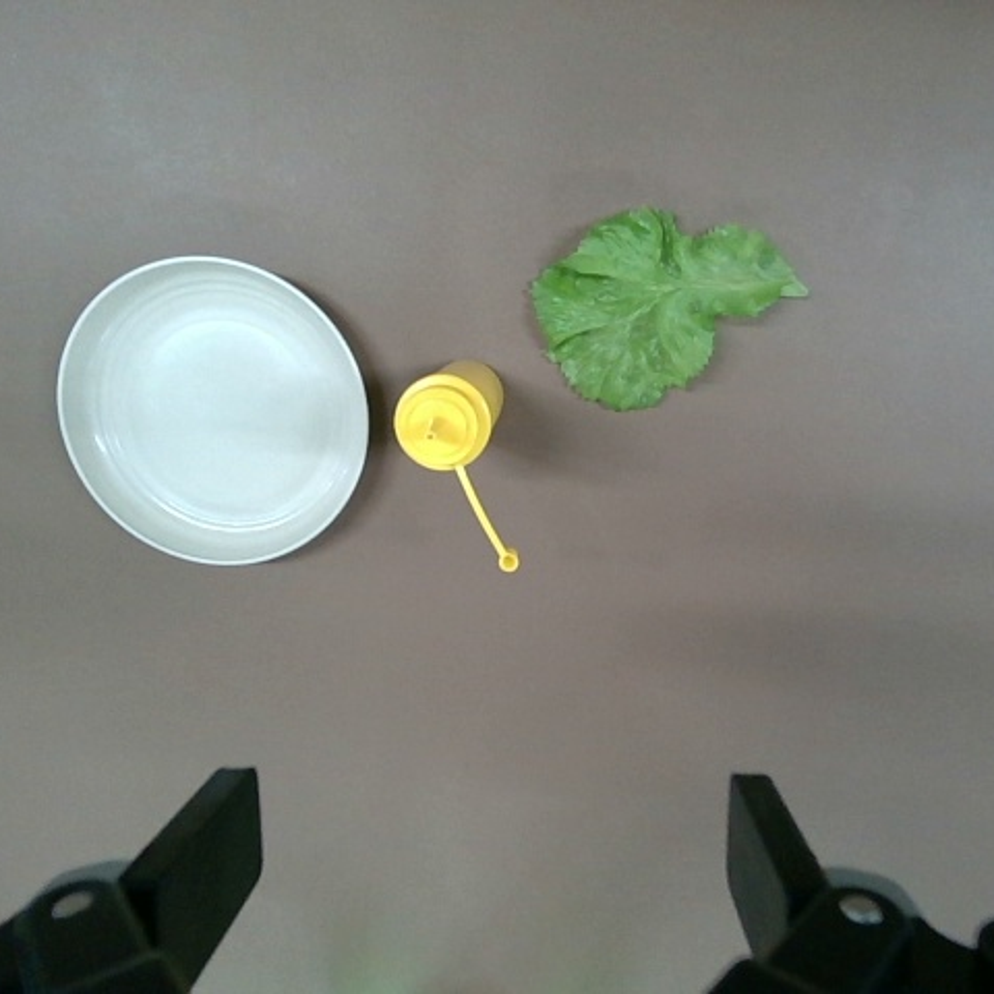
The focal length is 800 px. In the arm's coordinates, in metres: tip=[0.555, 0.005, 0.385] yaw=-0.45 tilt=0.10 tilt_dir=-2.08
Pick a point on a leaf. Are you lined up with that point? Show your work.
Leaf: at (628, 309)
Going straight down, the gripper lands at: (534, 467)
Error right in the picture ≈ 0.062 m
Error up in the picture ≈ 0.102 m
Picture right, in the arm's axes = (cos(yaw), sin(yaw)) = (cos(-0.45), sin(-0.45)) = (0.900, -0.435)
Picture up, in the arm's axes = (-sin(yaw), cos(yaw)) = (0.435, 0.900)
Move = error right · picture right + error up · picture up = 0.062 · (0.900, -0.435) + 0.102 · (0.435, 0.900) = (0.100, 0.065) m
Target = tip + move = (0.555, 0.005) + (0.100, 0.065) = (0.655, 0.070) m
Distance to move = √(0.100² + 0.065²) = 0.119 m
Lined up (within 0.02 m)? 0.119 ≥ 0.02, so no
